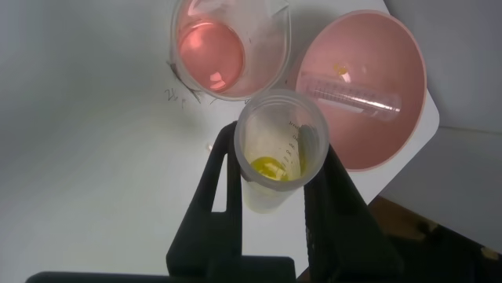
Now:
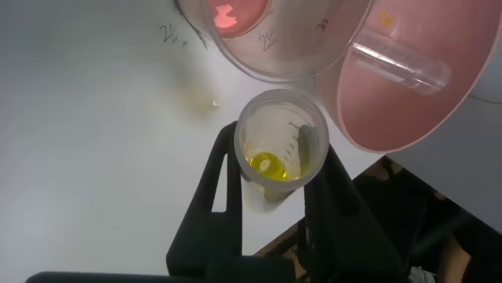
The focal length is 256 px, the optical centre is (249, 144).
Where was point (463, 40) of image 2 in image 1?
[402, 74]
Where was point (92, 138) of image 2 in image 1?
[113, 177]
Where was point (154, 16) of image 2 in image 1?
[161, 83]
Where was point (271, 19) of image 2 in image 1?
[247, 78]
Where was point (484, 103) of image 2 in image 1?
[466, 132]
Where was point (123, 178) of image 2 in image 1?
[136, 214]
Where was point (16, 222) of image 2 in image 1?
[46, 257]
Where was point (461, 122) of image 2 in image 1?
[458, 155]
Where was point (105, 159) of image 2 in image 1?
[122, 196]
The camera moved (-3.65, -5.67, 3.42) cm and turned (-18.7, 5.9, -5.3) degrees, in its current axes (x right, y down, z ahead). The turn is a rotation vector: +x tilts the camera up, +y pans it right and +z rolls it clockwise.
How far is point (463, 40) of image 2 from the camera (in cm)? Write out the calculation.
In image 1: (402, 74)
Lens distortion: small
With the camera's turn undone = (402, 74) rotated by (18.7, -5.9, 5.3) degrees = (397, -5)
Parallax in x = 397 − 463 = -66 px
Pixels from centre = 397 − 249 = 148 px
Depth = (focal length × move right − pixels from centre × move ahead) / parallax = (256 × (-3.65) − 148 × 3.42) / (-66) = (-934.4 − 506.16) / (-66) = -1440.56 / (-66) = 21.8 cm
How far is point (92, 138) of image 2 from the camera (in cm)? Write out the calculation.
In image 1: (113, 177)
Lens distortion: small
With the camera's turn undone = (113, 177) rotated by (18.7, -5.9, 5.3) degrees = (75, 77)
Parallax in y = 77 − 138 = -61 px
Pixels from centre = 77 − 144 = -67 px
Depth = (focal length × move down − pixels from centre × move ahead) / parallax = (256 × (-5.67) − (-67) × 3.42) / (-61) = (-1451.52 − (-229.14)) / (-61) = -1222.38 / (-61) = 20.0 cm
